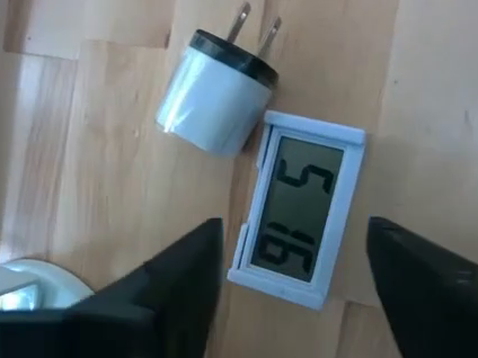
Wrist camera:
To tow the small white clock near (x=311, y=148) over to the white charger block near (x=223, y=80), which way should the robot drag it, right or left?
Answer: Left
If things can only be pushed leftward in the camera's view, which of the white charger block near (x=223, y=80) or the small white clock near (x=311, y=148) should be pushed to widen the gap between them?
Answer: The white charger block
